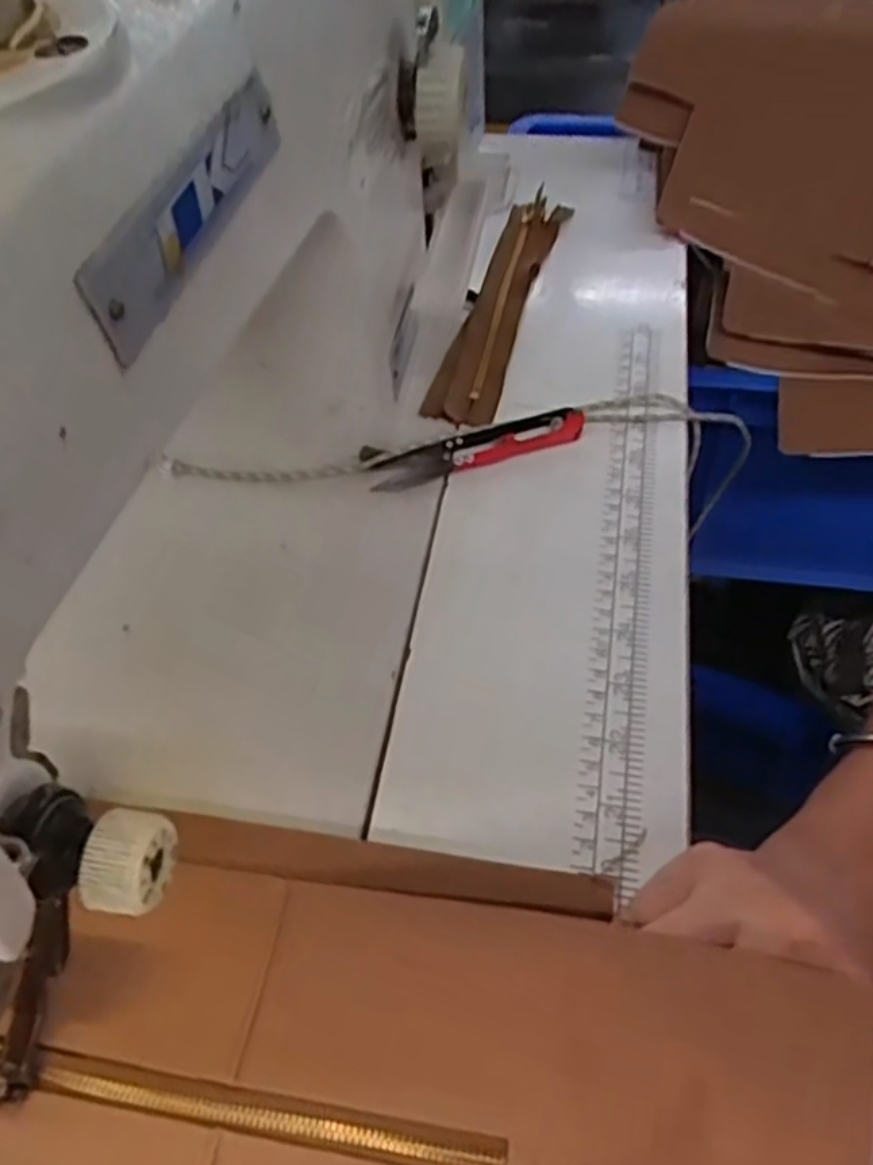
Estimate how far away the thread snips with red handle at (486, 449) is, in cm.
42.9
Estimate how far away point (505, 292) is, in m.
0.493
